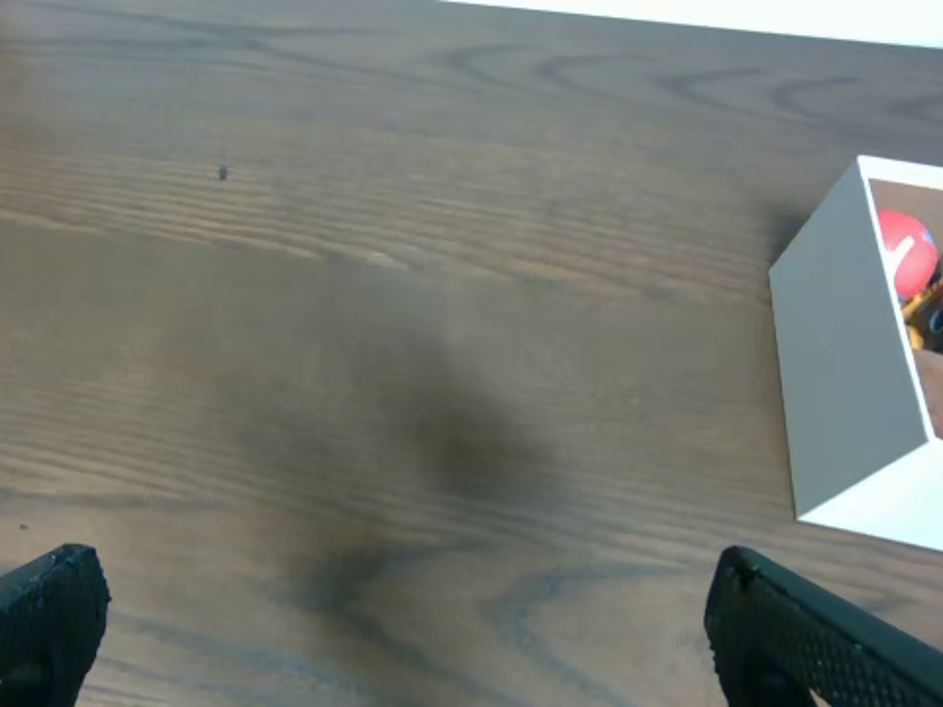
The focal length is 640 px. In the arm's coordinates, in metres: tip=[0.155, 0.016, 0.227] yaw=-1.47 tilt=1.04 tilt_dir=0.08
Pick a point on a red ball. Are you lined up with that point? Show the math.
Red ball: at (910, 256)
Going straight down, the gripper lands: below the picture
Gap right in the picture ≈ 0.292 m
Gap up in the picture ≈ 0.217 m
Picture right, in the arm's axes = (cos(yaw), sin(yaw)) = (cos(-1.47), sin(-1.47)) = (0.101, -0.995)
Picture up, in the arm's axes = (-sin(yaw), cos(yaw)) = (0.995, 0.101)
Move = gap right × picture right + gap up × picture up = 0.292 × (0.101, -0.995) + 0.217 × (0.995, 0.101) = (0.245, -0.269) m
Goal = tip + move = (0.155, 0.016) + (0.245, -0.269) = (0.400, -0.253) m
Length of the move = √(0.245² + (-0.269)²) = 0.364 m
Lined up (within 0.02 m)? 0.364 ≥ 0.02, so no
